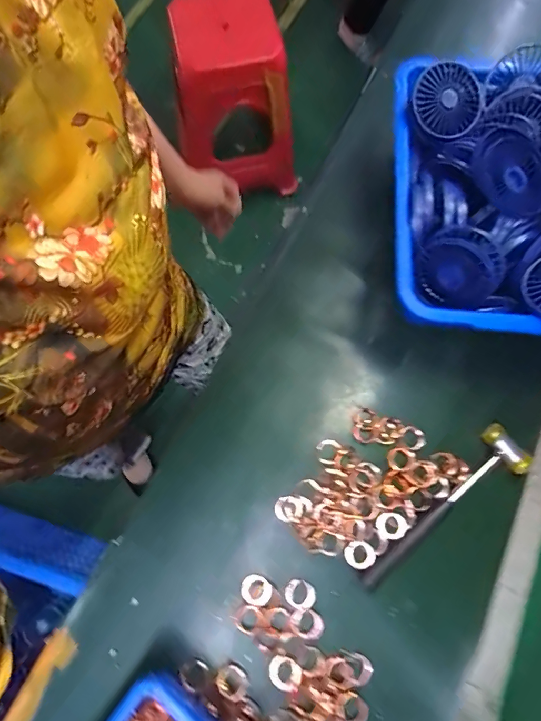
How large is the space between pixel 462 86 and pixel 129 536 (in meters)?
0.650

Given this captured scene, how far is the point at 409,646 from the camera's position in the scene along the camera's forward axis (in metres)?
0.428

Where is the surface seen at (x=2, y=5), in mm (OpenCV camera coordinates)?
(-110, -146, 169)

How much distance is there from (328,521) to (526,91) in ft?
1.829

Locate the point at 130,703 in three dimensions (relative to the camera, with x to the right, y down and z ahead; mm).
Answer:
(-129, 315, 378)

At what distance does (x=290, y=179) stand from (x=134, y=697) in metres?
1.307

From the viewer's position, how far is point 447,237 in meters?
0.450

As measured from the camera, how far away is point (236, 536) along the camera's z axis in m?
0.464

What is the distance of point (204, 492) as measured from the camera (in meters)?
0.479

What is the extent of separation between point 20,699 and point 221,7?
1311mm

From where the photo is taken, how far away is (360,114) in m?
0.658

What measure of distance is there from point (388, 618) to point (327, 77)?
5.598ft

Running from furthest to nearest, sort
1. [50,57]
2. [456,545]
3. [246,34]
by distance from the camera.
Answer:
[246,34] → [456,545] → [50,57]

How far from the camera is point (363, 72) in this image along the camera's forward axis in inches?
55.94

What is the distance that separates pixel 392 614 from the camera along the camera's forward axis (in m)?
0.440

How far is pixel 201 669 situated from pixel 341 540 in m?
0.196

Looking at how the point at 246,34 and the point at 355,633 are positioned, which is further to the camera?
the point at 246,34

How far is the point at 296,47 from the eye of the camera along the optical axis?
5.092 ft

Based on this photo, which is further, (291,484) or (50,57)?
(291,484)

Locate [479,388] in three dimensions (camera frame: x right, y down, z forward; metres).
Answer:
(0.258, 0.035, 0.508)

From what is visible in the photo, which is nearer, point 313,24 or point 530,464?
point 530,464

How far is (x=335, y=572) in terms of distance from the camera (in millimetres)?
452

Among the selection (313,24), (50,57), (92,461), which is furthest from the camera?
(313,24)
